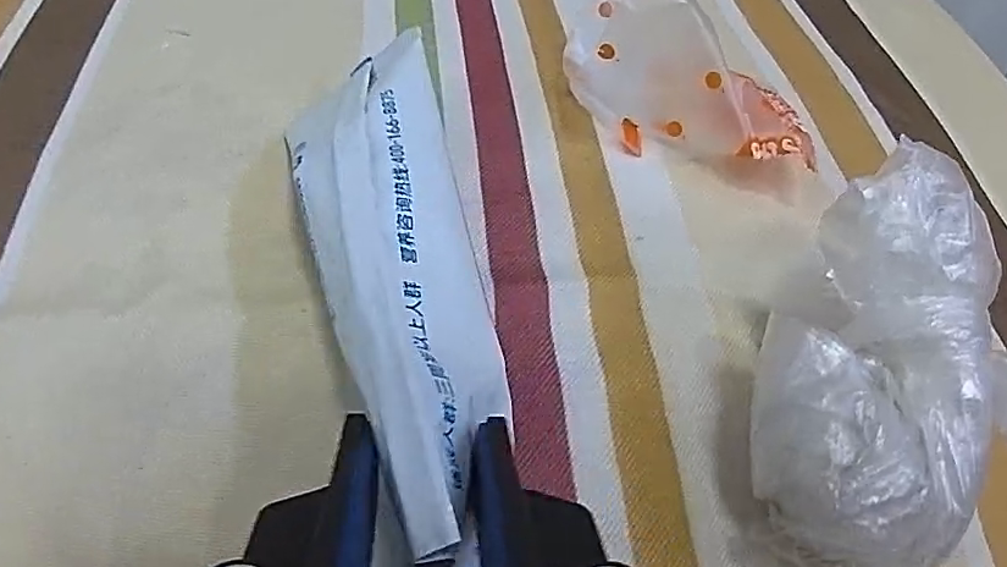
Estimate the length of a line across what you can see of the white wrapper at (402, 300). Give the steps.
True size: about 2.8 cm
Edges: (332, 318), (479, 281)
Size in the image = sqrt((479 - 332)^2 + (318 - 281)^2) = 152 px
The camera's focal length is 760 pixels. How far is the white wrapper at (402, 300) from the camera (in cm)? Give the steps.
Depth = focal length * true size / size in the image = 760 * 2.8 / 152 = 14.0 cm
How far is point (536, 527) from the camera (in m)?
0.094
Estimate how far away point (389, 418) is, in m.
0.123
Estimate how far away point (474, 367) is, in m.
0.130
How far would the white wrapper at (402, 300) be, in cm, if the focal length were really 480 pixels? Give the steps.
Depth = focal length * true size / size in the image = 480 * 2.8 / 152 = 8.8 cm
